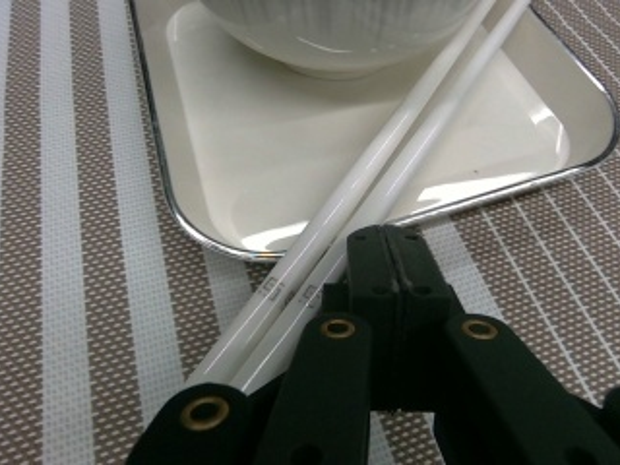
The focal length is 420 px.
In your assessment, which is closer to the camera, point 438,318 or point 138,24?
point 438,318

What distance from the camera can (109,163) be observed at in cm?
15.0

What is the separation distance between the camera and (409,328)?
75 mm

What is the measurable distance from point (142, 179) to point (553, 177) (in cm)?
13.3

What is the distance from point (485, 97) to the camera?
0.161 meters

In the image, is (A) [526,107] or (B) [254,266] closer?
(B) [254,266]

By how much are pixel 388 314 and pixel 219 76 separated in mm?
130

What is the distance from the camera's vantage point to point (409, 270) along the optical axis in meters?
0.081

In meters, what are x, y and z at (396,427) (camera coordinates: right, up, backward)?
(0.021, -0.048, -0.101)

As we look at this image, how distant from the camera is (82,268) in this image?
13.0cm

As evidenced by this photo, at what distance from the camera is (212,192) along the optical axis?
14.1 centimetres

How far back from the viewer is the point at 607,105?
0.446 feet

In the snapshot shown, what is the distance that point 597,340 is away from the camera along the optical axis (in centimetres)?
11.6

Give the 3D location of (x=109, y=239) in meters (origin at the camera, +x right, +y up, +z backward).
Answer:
(-0.061, -0.002, -0.135)

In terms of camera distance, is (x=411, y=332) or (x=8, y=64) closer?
(x=411, y=332)

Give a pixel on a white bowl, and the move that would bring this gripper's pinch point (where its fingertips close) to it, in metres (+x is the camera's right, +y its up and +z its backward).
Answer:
(341, 45), offset (-0.010, 0.062, -0.009)

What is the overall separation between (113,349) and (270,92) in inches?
4.10

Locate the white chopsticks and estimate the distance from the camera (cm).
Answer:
(390, 169), 13.5 cm

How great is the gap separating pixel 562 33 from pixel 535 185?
0.105 meters

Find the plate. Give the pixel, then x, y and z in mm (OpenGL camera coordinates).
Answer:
(254, 183), at (-18, 17, -143)
